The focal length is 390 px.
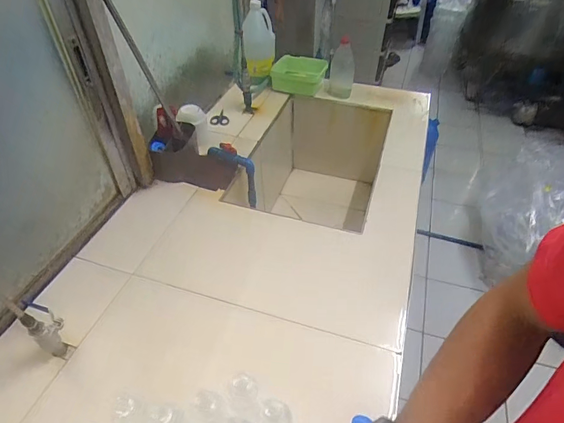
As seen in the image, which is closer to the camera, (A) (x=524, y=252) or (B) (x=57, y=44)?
(B) (x=57, y=44)

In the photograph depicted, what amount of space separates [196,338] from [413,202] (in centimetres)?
77.8

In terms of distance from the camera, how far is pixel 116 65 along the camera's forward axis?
0.892 m

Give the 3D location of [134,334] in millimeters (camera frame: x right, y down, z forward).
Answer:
(-302, 253, 797)

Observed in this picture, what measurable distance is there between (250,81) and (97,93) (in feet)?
2.010

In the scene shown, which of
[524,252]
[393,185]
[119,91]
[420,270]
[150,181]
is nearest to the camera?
[119,91]

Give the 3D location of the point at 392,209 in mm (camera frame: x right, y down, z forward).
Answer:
(353, -7, 1247)

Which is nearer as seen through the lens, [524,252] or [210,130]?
[210,130]

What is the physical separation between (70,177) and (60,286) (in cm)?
25.4

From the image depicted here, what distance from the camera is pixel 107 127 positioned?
3.132 feet

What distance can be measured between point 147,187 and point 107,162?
155 millimetres

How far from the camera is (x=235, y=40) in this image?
1338 mm

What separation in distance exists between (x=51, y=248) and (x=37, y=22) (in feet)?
1.563

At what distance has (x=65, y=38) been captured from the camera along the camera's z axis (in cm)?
79.7

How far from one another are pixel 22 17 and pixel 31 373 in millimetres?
683

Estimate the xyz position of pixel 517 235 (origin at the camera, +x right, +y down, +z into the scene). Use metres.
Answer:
(0.923, 0.093, 1.527)

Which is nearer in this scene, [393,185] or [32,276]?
[32,276]

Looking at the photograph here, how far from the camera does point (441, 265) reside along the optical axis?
1958 mm

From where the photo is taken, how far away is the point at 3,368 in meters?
0.723

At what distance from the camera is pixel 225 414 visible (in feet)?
1.749

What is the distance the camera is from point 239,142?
1287 millimetres

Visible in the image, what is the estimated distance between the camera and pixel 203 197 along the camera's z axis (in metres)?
1.163

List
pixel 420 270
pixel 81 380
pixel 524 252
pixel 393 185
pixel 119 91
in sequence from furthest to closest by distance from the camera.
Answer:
pixel 420 270 → pixel 524 252 → pixel 393 185 → pixel 119 91 → pixel 81 380
